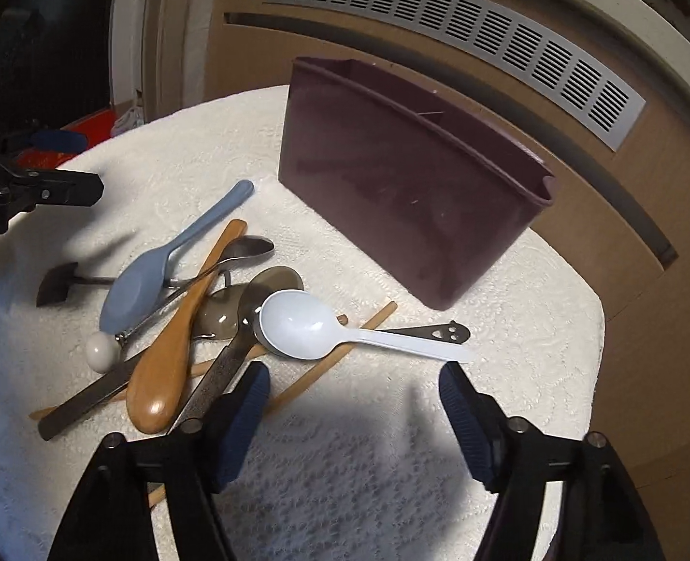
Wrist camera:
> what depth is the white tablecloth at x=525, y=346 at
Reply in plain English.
It's roughly 19.2 cm from the lens.
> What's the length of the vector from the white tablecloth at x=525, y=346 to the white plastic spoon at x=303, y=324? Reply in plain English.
Around 16.6 cm, point to point.
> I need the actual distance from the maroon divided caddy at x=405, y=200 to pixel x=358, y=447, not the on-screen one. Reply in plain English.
Best guess: 13.2 cm.
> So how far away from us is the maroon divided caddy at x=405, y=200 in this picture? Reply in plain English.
I'd say 16.0 cm.
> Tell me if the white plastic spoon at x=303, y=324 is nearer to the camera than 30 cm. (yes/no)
yes
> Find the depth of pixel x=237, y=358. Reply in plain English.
About 13.6 cm from the camera.
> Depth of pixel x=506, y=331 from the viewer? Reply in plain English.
Around 19.6 cm.
